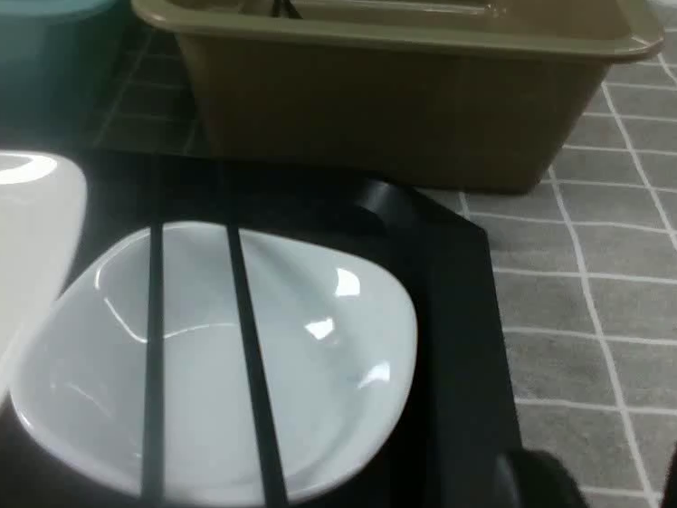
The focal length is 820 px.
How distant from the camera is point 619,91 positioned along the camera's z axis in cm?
51.6

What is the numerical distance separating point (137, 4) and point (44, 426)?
198 mm

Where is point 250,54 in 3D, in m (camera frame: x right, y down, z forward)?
(-0.038, -0.085, 0.356)

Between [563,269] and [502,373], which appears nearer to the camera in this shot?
[502,373]

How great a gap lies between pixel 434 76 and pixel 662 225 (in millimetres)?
139

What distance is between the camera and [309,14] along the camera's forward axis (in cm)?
59.6

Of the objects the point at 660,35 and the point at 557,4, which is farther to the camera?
the point at 557,4

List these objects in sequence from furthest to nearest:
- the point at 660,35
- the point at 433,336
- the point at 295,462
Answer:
the point at 660,35 > the point at 433,336 > the point at 295,462

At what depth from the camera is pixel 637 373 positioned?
324mm

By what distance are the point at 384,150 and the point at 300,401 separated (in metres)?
0.155

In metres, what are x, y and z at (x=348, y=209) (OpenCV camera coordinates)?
(0.004, -0.021, 0.392)

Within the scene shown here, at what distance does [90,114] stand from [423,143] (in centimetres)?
18.6

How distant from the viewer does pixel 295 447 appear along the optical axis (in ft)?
0.870

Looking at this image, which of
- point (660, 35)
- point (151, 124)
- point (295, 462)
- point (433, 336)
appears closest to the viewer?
point (295, 462)

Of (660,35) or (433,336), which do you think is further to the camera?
(660,35)

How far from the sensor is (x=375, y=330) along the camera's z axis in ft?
0.950

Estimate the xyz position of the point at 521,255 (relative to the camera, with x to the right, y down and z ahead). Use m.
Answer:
(0.084, 0.001, 0.380)

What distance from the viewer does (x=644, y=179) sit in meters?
0.437

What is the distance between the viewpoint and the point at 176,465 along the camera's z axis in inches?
10.33

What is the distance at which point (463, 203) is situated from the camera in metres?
0.412

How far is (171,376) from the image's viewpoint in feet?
0.976

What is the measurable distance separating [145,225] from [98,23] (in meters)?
0.103

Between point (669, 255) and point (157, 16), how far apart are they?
253 mm
